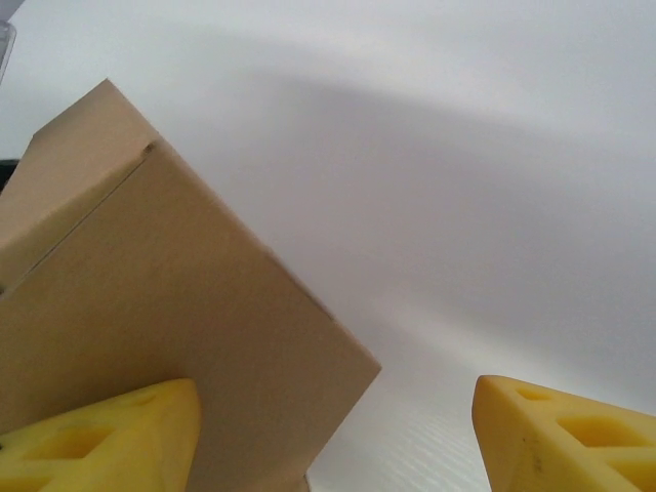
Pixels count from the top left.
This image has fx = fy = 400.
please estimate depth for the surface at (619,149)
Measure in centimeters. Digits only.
22.7
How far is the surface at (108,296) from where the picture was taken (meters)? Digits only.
0.077
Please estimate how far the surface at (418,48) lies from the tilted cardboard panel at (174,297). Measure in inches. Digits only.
11.1
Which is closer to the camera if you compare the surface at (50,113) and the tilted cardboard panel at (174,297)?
tilted cardboard panel at (174,297)
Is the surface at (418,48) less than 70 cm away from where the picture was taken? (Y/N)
Y.
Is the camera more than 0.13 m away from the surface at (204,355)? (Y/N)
N.
